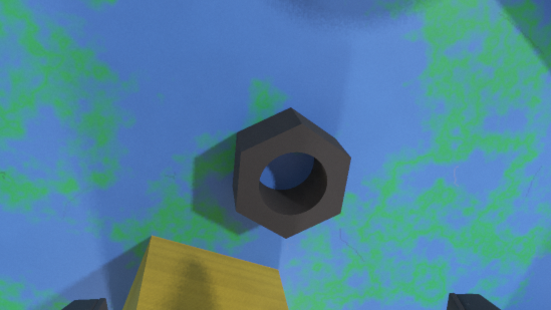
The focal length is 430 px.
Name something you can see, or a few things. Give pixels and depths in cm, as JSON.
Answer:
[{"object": "nut", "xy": [301, 198], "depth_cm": 16.2}]

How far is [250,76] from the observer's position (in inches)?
6.01

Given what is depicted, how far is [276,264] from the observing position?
0.606 feet

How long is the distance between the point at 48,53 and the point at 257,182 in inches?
3.10

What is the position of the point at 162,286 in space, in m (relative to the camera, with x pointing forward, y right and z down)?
(0.146, -0.039, 0.045)

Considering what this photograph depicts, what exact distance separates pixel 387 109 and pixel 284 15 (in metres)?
0.054

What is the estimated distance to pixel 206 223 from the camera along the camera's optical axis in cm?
17.2

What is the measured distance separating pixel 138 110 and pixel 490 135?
5.54 inches

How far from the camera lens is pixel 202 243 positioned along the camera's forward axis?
0.175 metres

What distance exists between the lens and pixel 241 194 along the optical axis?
147 millimetres

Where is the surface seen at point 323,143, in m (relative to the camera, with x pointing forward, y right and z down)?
(0.144, 0.016, -0.004)

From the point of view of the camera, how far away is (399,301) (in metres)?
0.204

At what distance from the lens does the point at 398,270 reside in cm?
19.7

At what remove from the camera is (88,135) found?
152 mm

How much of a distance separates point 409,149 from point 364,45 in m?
0.048
